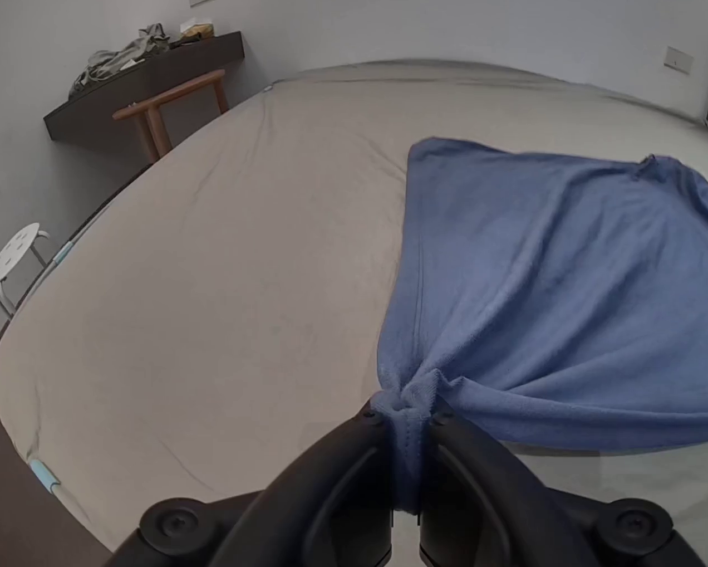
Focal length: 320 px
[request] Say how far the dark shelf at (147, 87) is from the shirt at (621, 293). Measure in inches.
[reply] 50.7 inches
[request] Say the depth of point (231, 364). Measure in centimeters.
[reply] 25.5 centimeters
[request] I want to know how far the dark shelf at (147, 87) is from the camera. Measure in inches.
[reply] 30.9 inches
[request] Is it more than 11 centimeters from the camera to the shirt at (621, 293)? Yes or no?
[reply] yes
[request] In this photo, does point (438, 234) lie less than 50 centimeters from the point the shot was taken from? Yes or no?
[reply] yes
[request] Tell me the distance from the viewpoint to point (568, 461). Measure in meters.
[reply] 0.150 meters
